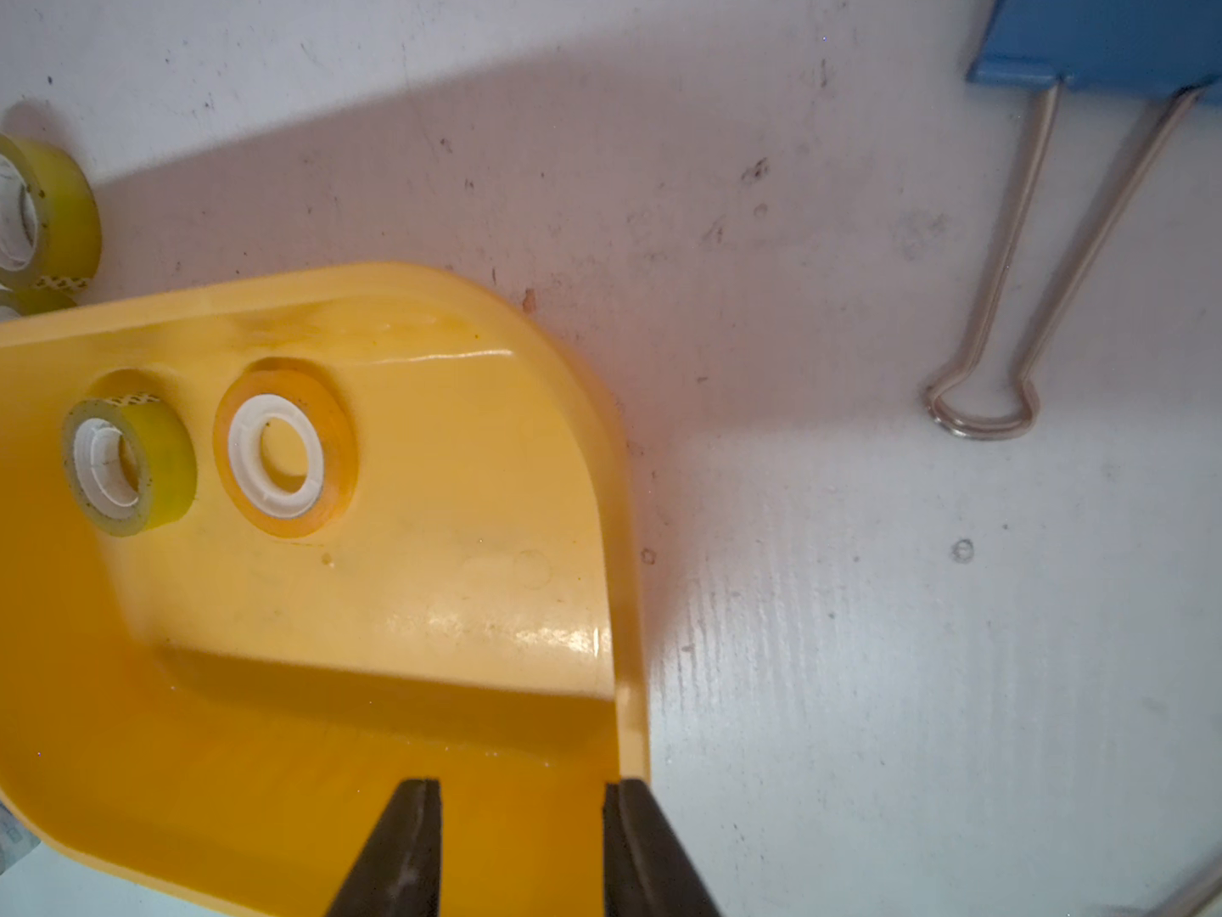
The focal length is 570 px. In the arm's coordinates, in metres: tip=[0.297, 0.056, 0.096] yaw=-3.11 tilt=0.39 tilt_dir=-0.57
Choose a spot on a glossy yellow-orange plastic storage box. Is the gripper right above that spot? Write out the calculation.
Glossy yellow-orange plastic storage box: pixel (200, 683)
Going straight down, the gripper lands at: (634, 595)
Gap right in the picture ≈ -0.187 m
Gap up in the picture ≈ -0.067 m
Picture right, in the arm's axes = (cos(yaw), sin(yaw)) = (cos(-3.11), sin(-3.11)) = (-1.000, -0.032)
Picture up, in the arm's axes = (-sin(yaw), cos(yaw)) = (0.032, -1.000)
Move = gap right × picture right + gap up × picture up = -0.187 × (-1.000, -0.032) + (-0.067) × (0.032, -1.000) = (0.185, 0.073) m
New position = tip + move = (0.297, 0.056) + (0.185, 0.073) = (0.482, 0.129) m
Length of the move = √(0.185² + 0.073²) = 0.199 m
Lined up (within 0.02 m)? 0.199 ≥ 0.02, so no
